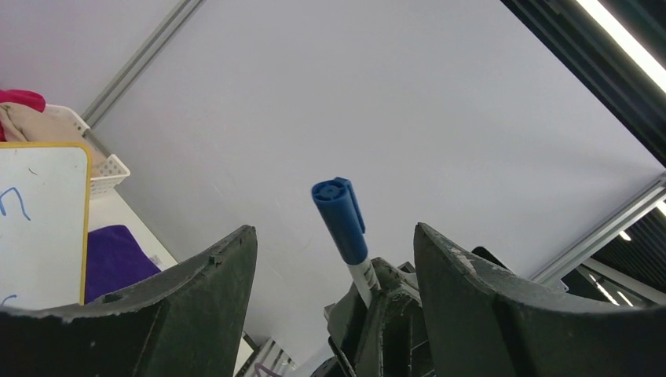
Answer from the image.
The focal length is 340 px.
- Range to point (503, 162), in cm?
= 72.7
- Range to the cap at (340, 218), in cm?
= 11.2
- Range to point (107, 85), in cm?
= 83.1
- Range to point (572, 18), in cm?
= 208.4
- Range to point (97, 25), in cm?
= 69.7
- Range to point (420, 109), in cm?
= 74.5
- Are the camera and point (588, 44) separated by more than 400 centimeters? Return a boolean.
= False
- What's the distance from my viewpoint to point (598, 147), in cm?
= 69.5
